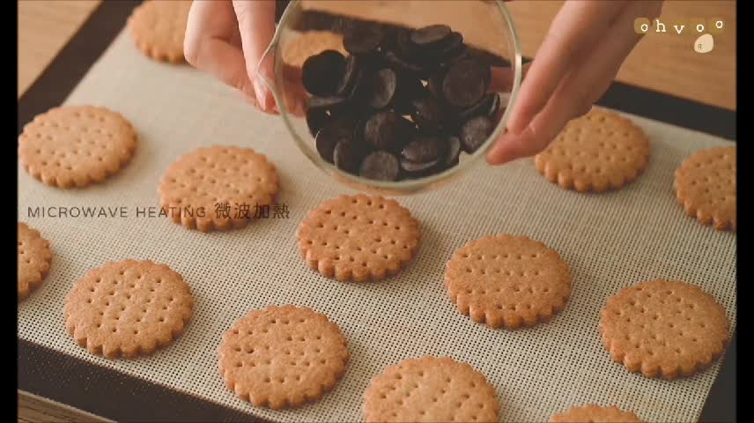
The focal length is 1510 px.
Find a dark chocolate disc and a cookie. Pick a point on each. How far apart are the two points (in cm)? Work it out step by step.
Dark chocolate disc: at (465, 83), depth: about 64.1 cm
Cookie: at (283, 357), depth: about 67.3 cm
Offset across the image: about 14.3 cm
Depth offset = 67.3 - 64.1 = 3.2 cm
Straight-line distance = sqrt(offset across the image^2 + depth offset^2) = sqrt(14.3^2 + 3.2^2) = 14.7 cm
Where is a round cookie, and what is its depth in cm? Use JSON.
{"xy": [128, 308], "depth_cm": 69.2}
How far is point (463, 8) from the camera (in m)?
0.66
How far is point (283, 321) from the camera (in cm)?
68.6
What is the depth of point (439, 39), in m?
0.65
